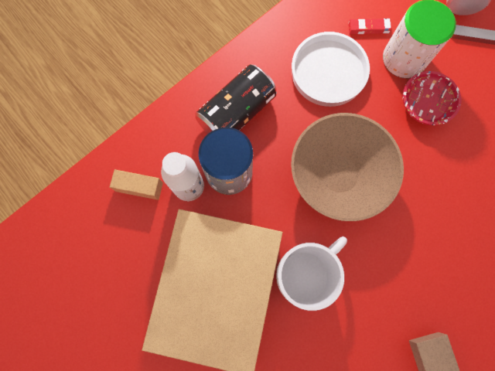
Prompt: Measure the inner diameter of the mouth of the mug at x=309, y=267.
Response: 7.8 centimeters.

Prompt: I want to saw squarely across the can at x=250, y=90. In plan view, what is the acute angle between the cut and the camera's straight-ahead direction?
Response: 45°.

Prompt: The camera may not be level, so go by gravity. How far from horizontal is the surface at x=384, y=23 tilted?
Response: 0°.

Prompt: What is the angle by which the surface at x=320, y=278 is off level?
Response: 0°.

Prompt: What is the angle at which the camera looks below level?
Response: 77°.

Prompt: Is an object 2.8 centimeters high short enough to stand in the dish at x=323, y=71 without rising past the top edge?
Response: No.

